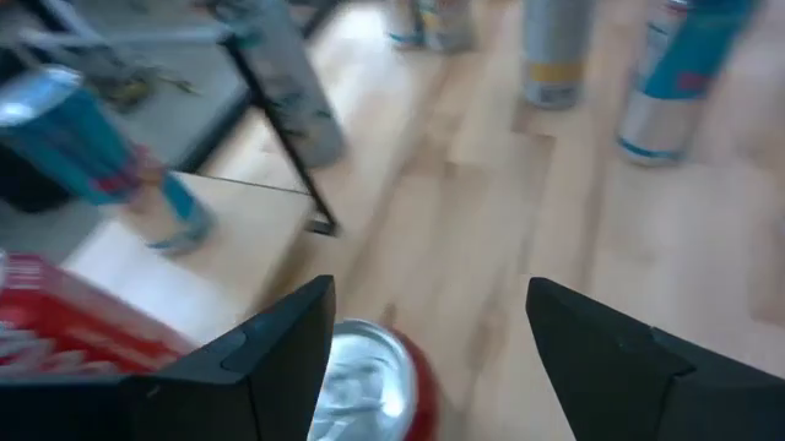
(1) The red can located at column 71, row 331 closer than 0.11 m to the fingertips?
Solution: No
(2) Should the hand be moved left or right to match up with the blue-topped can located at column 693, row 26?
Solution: Right
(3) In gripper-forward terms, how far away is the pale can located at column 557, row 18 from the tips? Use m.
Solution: 0.244 m
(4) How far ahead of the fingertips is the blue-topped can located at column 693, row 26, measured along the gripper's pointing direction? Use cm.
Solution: 15.2 cm
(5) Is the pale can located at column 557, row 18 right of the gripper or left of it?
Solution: Right
